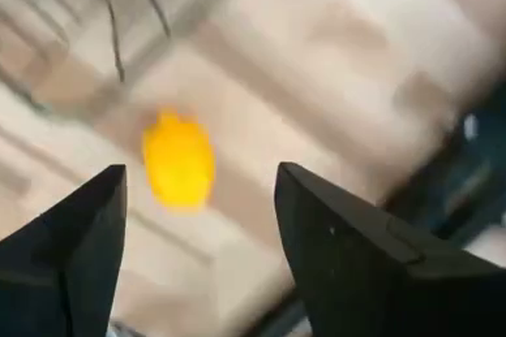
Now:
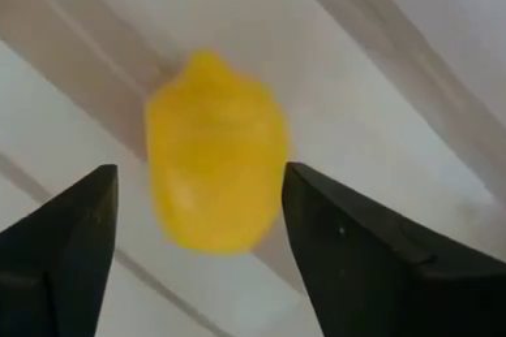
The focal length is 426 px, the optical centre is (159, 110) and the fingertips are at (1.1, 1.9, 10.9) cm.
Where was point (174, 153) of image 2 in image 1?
[158, 159]
